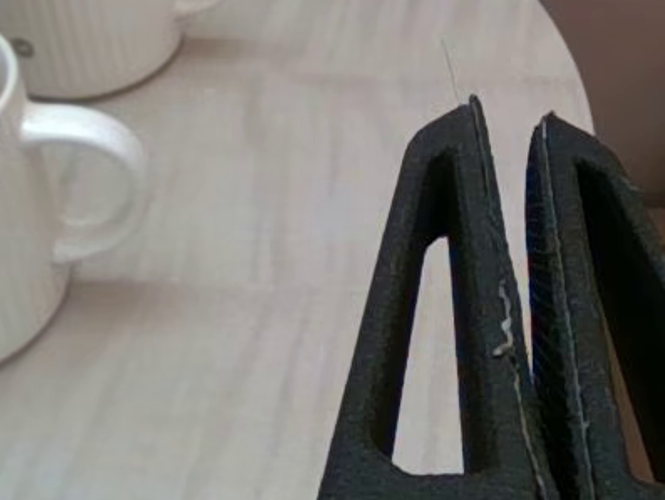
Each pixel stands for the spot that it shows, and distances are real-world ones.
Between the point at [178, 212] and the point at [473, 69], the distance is 0.155 m.
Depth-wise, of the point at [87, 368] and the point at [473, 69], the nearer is the point at [87, 368].
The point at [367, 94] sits 0.486 m from the camera.
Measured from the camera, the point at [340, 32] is 0.524 m away.
